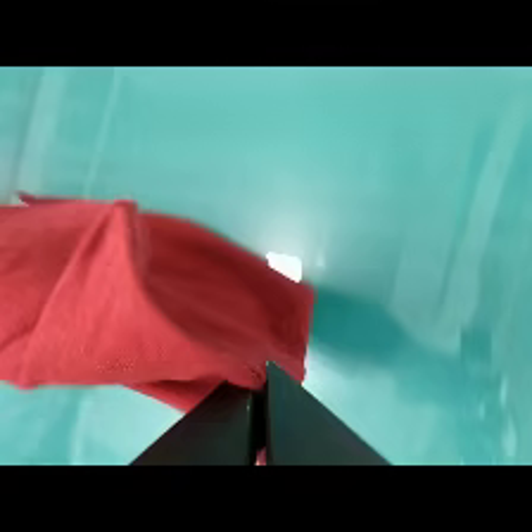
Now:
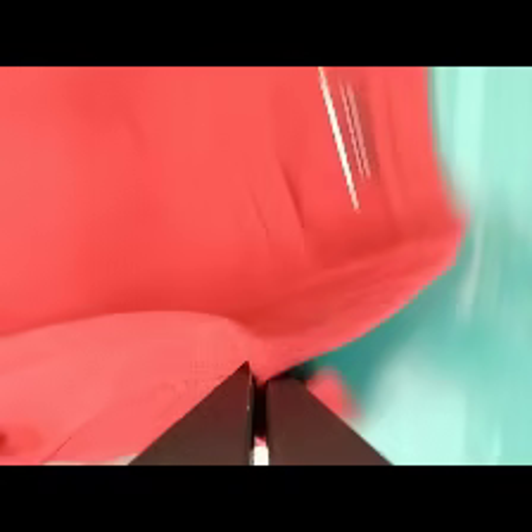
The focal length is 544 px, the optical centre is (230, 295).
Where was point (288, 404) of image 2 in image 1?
on the gripper
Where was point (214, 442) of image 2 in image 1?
on the gripper
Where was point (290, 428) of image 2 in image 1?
on the gripper
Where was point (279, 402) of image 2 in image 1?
on the gripper
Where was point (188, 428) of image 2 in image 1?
on the gripper
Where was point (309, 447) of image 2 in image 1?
on the gripper
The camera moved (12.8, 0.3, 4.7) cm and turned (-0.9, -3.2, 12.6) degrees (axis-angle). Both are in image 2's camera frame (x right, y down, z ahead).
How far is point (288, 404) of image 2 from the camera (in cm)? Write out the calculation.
Same point in image 1: it moves with the camera, so can't triangulate
Depth ≈ 13.5 cm
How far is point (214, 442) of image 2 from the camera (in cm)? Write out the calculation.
Same point in image 1: it moves with the camera, so can't triangulate
Depth ≈ 11.3 cm
